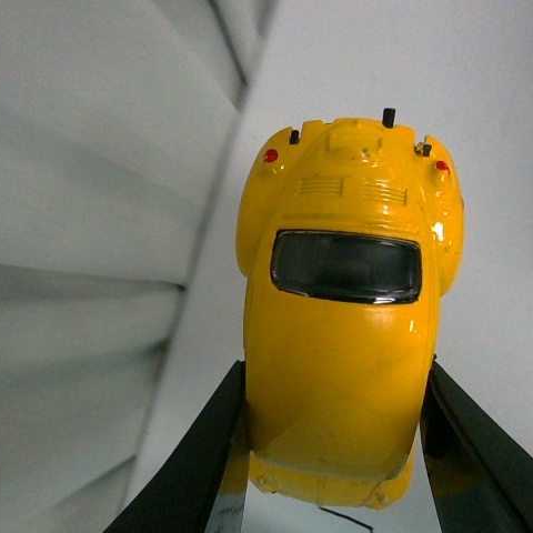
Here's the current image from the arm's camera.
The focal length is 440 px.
Ignore everything else; how wide is the yellow beetle toy?
=> 0.036 meters
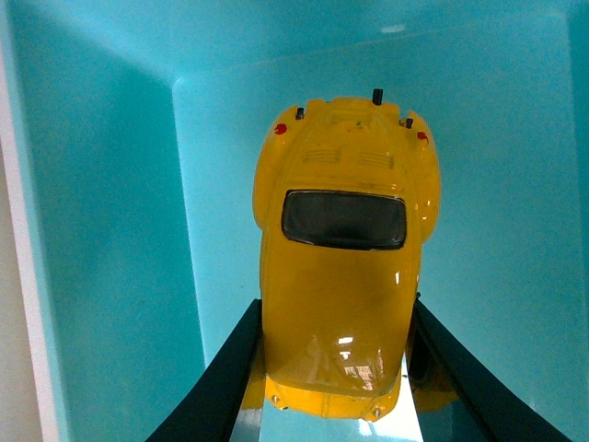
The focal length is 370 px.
Ignore everything else; how wide is the toy?
=> 0.036 meters
